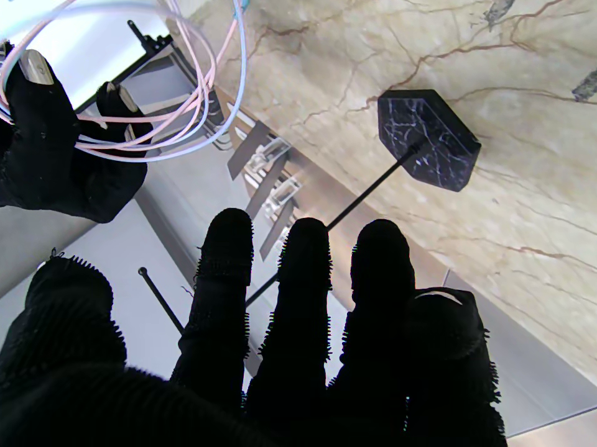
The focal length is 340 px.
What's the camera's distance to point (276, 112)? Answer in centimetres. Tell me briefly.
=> Roughly 56.5 centimeters.
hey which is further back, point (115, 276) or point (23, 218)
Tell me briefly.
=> Point (23, 218) is the farther one.
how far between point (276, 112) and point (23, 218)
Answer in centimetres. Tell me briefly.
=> I get 68.3 centimeters.
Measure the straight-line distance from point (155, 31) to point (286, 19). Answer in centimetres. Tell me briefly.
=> About 67.1 centimeters.
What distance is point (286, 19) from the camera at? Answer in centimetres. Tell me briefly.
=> The depth is 33.1 centimeters.
